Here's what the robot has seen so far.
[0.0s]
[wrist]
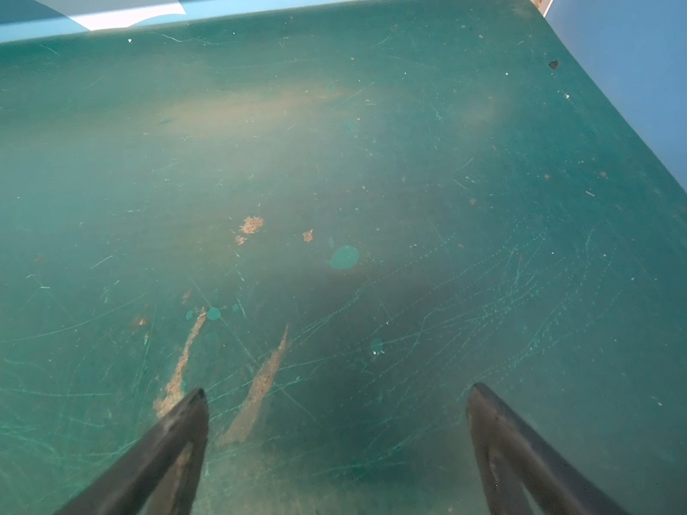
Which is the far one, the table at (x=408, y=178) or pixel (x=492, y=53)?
Pixel (x=492, y=53).
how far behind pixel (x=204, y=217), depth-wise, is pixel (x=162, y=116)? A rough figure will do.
About 5 centimeters.
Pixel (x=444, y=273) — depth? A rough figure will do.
About 19 centimeters.
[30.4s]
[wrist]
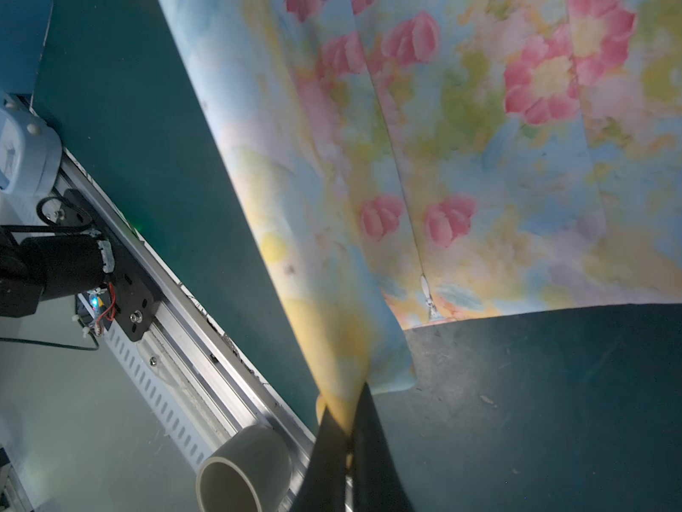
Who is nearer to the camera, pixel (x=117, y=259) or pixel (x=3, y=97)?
Pixel (x=117, y=259).
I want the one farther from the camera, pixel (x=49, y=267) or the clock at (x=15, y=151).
The clock at (x=15, y=151).
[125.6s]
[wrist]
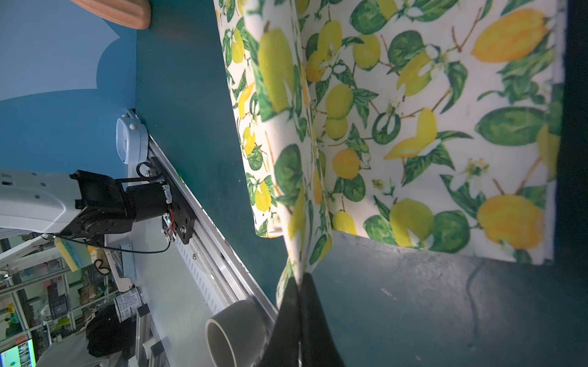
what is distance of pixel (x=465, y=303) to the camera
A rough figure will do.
About 13 centimeters.
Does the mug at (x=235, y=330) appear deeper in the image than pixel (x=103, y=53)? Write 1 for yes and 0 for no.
0
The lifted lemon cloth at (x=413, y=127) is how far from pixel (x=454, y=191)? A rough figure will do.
About 4 centimeters.
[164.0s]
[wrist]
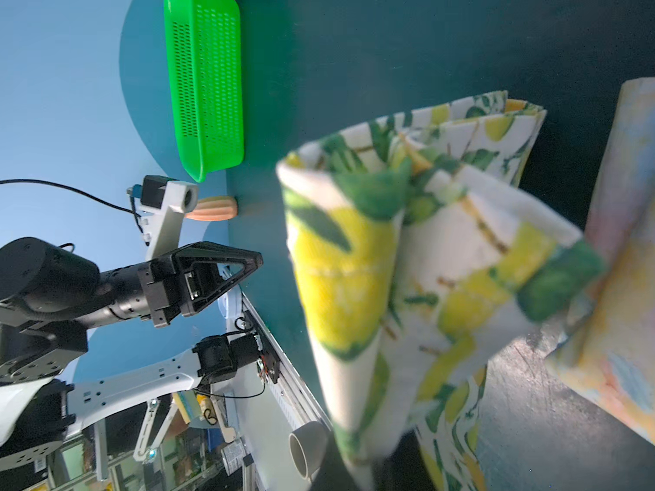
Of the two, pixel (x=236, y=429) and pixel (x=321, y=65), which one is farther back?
Pixel (x=236, y=429).
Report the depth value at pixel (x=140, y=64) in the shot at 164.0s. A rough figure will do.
About 70 centimeters.
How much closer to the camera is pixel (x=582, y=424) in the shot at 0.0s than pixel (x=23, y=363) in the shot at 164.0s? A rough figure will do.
18 centimeters.
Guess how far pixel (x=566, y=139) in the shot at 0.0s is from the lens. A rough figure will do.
About 23 centimeters.
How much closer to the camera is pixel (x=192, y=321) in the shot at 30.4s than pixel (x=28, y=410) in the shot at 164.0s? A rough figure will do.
18 centimeters.
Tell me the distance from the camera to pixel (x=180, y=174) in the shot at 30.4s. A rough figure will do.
About 29 centimeters.
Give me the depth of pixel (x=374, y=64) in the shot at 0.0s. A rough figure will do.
About 28 centimeters.
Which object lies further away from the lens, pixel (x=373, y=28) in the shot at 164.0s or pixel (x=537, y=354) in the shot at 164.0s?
Pixel (x=373, y=28) in the shot at 164.0s.
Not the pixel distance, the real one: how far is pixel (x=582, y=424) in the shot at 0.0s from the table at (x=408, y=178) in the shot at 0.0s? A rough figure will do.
About 16 centimeters.
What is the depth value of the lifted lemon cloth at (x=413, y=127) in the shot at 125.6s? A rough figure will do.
About 12 centimeters.
